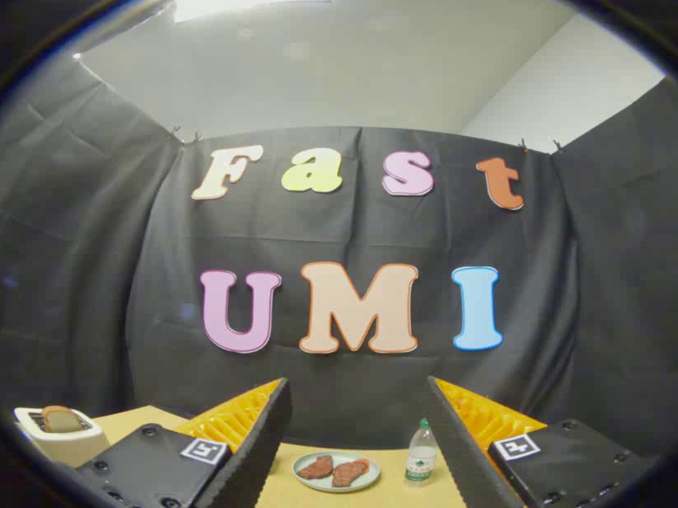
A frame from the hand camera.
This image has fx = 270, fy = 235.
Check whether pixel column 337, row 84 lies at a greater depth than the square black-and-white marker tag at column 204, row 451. yes
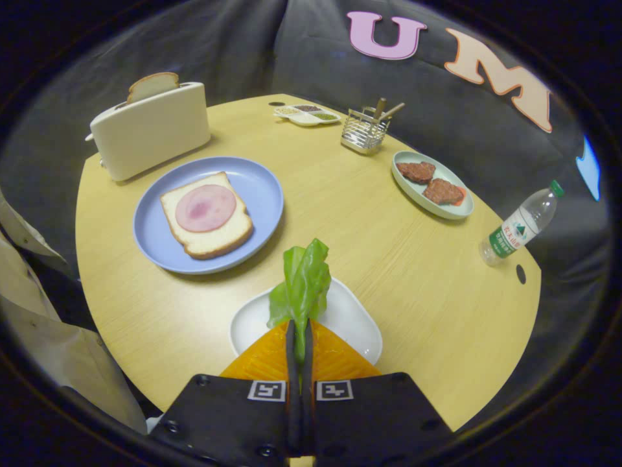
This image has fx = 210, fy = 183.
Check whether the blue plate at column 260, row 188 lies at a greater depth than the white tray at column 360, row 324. yes
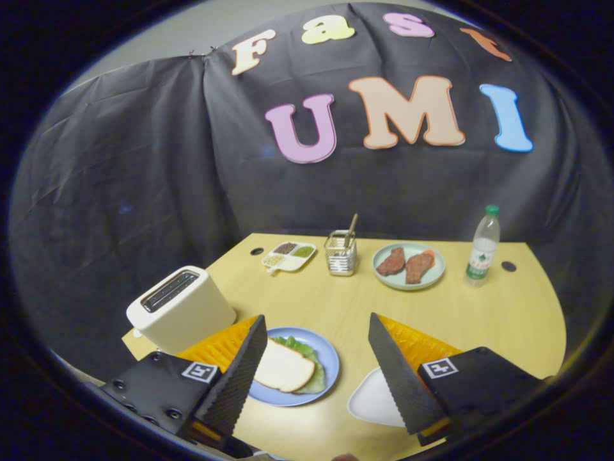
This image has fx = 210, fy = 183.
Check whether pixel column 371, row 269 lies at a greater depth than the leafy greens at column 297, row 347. yes
